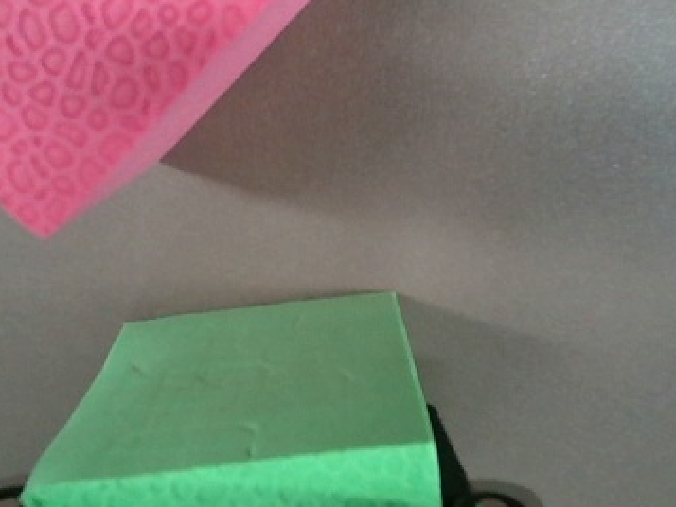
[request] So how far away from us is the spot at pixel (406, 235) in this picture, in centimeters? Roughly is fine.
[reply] 16 centimeters
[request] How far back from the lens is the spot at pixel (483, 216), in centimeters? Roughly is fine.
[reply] 16 centimeters
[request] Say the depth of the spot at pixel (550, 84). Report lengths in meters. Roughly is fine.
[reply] 0.15 meters
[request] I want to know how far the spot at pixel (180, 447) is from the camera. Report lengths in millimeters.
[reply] 112 millimeters
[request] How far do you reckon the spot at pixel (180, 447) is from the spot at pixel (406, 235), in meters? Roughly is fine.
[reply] 0.07 meters
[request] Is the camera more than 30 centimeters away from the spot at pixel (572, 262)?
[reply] nope
